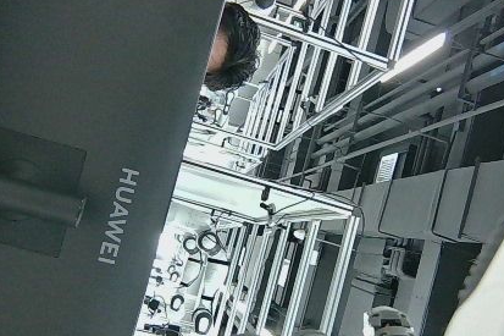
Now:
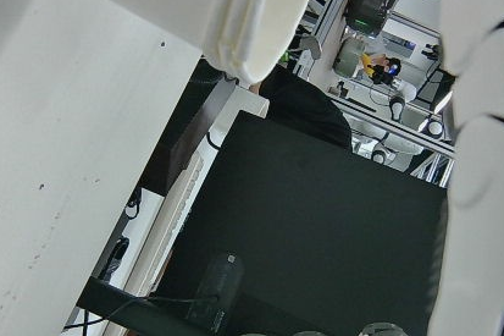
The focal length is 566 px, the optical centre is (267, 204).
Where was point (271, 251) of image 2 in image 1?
[6, 73]
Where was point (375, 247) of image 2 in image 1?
[118, 55]
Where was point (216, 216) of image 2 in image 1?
out of view
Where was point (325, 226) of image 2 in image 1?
[62, 39]
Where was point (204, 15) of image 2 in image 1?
out of view
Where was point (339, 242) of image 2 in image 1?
[80, 54]
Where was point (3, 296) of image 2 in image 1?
out of view
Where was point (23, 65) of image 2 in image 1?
out of view
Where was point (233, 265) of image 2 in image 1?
out of view
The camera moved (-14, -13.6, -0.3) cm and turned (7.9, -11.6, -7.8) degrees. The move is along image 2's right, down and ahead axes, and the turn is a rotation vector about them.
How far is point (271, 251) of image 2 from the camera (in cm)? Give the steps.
Same point in image 1: (6, 73)
Lens distortion: small
Without the rotation = (6, 73) rotated by (-7.9, 11.6, 7.8) degrees = (152, 135)
Shift in x = 152 - 271 = -119 px
Pixels from centre = 152 - 267 = -115 px
Depth = (focal length × move right - pixels from centre × move ahead) / shift = (566 × (-14) - (-115) × (-0.3)) / (-119) = (-7924 - 34.5) / (-119) = -7958.5 / (-119) = 66.9 cm
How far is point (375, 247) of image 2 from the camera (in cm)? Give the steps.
Same point in image 1: (118, 55)
Lens distortion: small
Without the rotation = (118, 55) rotated by (-7.9, 11.6, 7.8) degrees = (253, 129)
Shift in x = 253 - 375 = -122 px
Pixels from centre = 253 - 267 = -14 px
Depth = (focal length × move right - pixels from centre × move ahead) / shift = (566 × (-14) - (-14) × (-0.3)) / (-122) = (-7924 - 4.2) / (-122) = -7928.2 / (-122) = 65.0 cm
